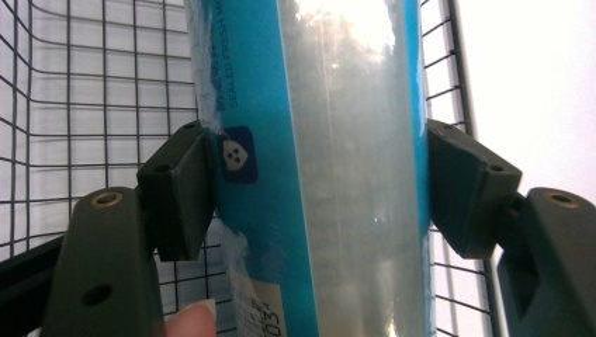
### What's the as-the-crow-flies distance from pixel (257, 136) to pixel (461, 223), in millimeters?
approx 60 mm

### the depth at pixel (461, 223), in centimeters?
8.3 cm or so.

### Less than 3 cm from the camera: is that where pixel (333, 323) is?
no

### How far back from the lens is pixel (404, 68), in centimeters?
About 7.1 cm.

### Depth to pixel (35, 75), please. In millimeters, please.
That's 121 mm.

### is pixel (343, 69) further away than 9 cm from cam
no

